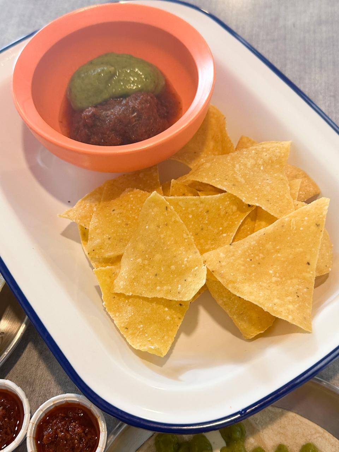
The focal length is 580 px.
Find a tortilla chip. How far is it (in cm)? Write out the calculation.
Position in the image: (275, 264)
Edge pixels: (240, 296), (328, 203)
Size in the image = sqrt((328 - 240)^2 + (296 - 203)^2) = 128 px
Physical size ≈ 6.9 cm
Distance from the camera = focal length * physical size / size in the image = 580 * 6.9 / 128 = 31.3 cm
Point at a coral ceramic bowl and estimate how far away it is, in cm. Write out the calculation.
Position in the image: (94, 42)
Edge pixels: (14, 90), (213, 65)
Size in the image = sqrt((213 - 14)^2 + (90 - 65)^2) = 201 px
Physical size ≈ 12.2 cm
Distance from the camera = focal length * physical size / size in the image = 580 * 12.2 / 201 = 35.2 cm
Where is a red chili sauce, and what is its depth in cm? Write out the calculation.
Position in the image: (124, 118)
Edge pixels: (62, 127), (180, 106)
Size in the image = sqrt((180 - 62)^2 + (127 - 106)^2) = 120 px
Physical size ≈ 7.0 cm
Distance from the camera = focal length * physical size / size in the image = 580 * 7.0 / 120 = 33.8 cm
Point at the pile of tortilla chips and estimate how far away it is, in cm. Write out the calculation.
Position in the image: (207, 239)
Edge pixels: (90, 260), (325, 214)
Size in the image = sqrt((325 - 90)^2 + (260 - 214)^2) = 239 px
Physical size ≈ 13.4 cm
Distance from the camera = focal length * physical size / size in the image = 580 * 13.4 / 239 = 32.5 cm
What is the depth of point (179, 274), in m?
0.318
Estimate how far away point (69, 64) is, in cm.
36.8
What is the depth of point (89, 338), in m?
0.309
